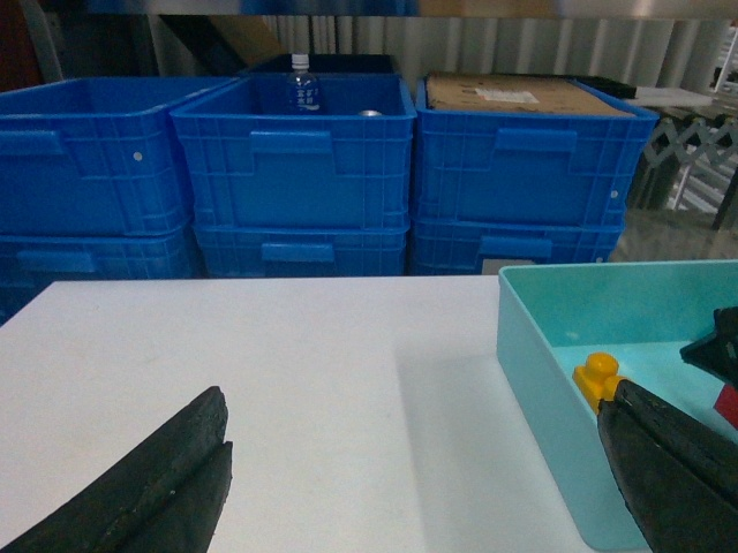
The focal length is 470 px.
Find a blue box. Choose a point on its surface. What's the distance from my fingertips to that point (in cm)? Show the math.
Where the fingertips would meet: at (424, 397), depth ≈ 10.0 cm
Blue box: at (329, 169), depth ≈ 61.5 cm
Ahead = object depth − fingertip depth = 61.5 − 10.0 = 51.5 cm
Right of the fingertips ≈ -8.1 cm
Down from the fingertips ≈ -18.4 cm
Distance = √(ahead² + right² + down²) = √(51.5² + (-8.1)² + (-18.4)²) = 55.3 cm
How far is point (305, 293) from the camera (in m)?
0.616
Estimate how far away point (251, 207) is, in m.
0.646
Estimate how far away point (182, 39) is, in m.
1.277
